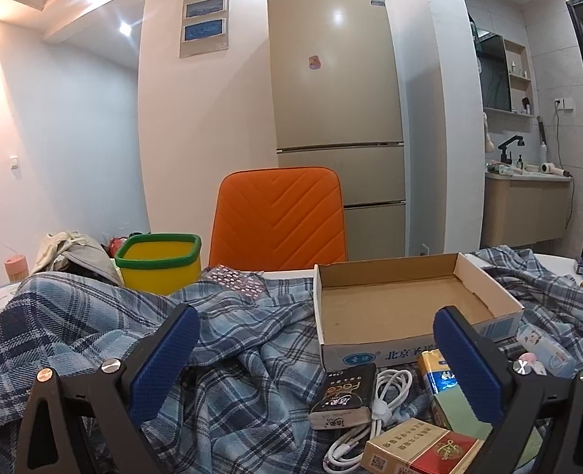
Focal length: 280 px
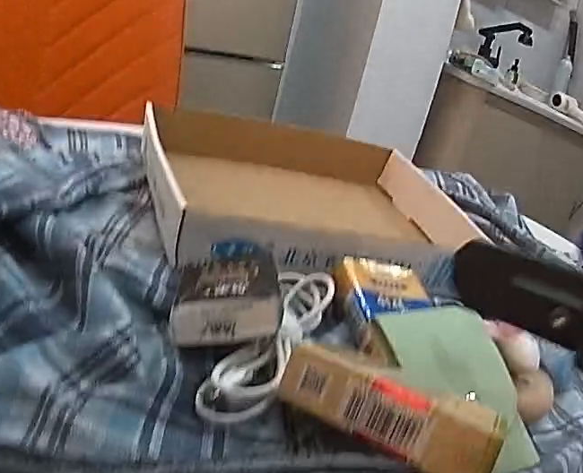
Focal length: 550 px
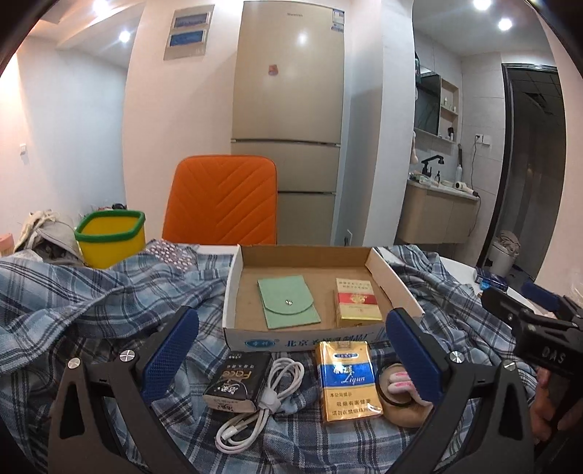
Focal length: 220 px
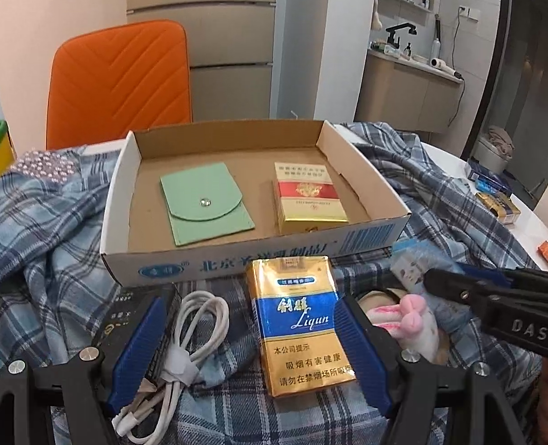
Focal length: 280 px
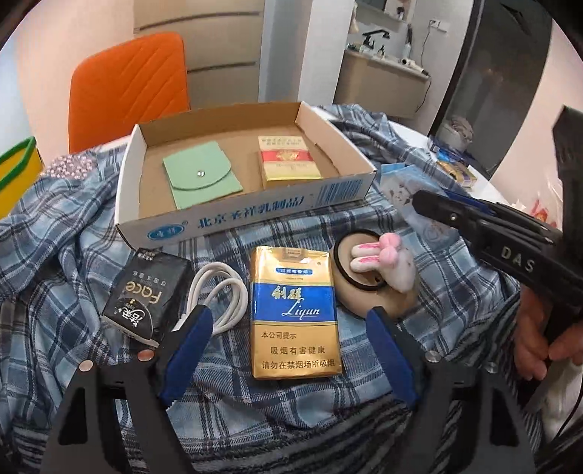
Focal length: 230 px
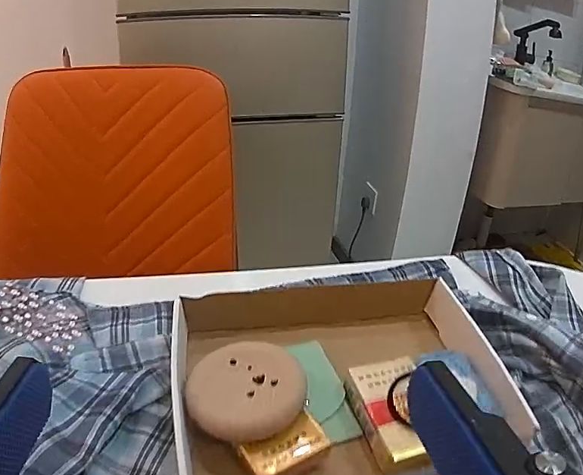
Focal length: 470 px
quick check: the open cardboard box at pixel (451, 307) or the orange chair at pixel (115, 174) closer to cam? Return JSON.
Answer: {"value": "open cardboard box"}
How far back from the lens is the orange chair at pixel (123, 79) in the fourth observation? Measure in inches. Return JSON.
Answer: {"value_in": 17.8}
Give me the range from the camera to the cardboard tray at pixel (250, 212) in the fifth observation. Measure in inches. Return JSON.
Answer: {"value_in": 7.4}
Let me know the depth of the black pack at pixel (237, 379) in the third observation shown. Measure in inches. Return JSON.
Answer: {"value_in": 6.2}
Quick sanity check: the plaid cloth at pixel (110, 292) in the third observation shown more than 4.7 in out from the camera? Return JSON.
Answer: {"value": true}
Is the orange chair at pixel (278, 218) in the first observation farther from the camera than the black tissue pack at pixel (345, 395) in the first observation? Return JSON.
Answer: {"value": true}
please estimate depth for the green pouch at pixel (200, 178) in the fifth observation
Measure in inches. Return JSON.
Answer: {"value_in": 8.8}
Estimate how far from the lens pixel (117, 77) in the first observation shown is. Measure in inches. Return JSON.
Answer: {"value_in": 99.5}
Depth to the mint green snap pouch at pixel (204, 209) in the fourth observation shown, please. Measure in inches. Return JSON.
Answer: {"value_in": 9.4}
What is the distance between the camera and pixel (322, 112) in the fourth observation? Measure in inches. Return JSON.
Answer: {"value_in": 47.4}
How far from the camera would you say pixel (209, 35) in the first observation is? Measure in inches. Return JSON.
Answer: {"value_in": 51.6}
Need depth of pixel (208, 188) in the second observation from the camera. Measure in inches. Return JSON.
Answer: {"value_in": 16.2}
